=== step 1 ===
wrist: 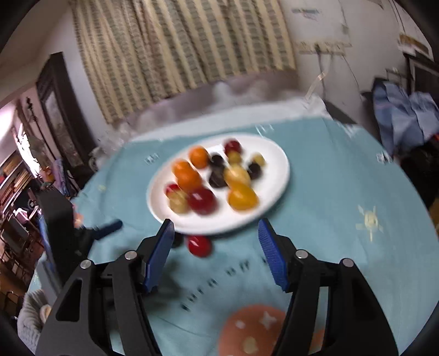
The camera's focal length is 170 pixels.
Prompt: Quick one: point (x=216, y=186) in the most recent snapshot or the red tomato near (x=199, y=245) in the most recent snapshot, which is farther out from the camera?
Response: Point (x=216, y=186) in the most recent snapshot is further.

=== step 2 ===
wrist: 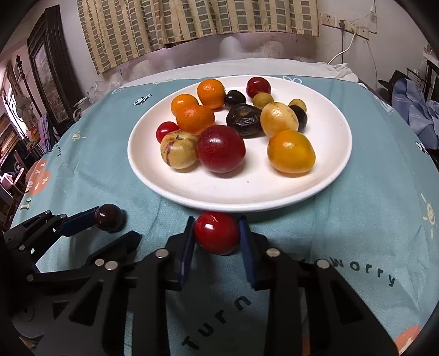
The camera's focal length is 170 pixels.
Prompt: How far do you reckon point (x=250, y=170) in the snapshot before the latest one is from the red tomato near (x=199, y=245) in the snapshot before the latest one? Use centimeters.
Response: It's about 14.5 centimetres.

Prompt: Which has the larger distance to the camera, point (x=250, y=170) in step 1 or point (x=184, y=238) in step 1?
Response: It would be point (x=250, y=170) in step 1.

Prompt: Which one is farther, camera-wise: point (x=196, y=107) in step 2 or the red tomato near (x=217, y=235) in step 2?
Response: Point (x=196, y=107) in step 2 is farther.

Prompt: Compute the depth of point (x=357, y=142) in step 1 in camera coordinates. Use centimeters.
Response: Its depth is about 26.7 centimetres.

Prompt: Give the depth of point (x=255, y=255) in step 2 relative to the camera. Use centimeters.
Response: It's 7.8 centimetres away.

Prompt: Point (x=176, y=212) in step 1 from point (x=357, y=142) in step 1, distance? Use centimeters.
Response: Somewhere around 39.2 centimetres.

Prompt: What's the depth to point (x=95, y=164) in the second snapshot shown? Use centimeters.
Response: 21.3 centimetres or so.

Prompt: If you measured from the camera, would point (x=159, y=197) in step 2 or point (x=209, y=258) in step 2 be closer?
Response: Looks like point (x=209, y=258) in step 2.

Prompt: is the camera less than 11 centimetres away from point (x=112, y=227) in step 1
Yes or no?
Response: no

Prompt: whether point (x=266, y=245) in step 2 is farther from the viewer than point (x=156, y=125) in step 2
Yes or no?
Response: no

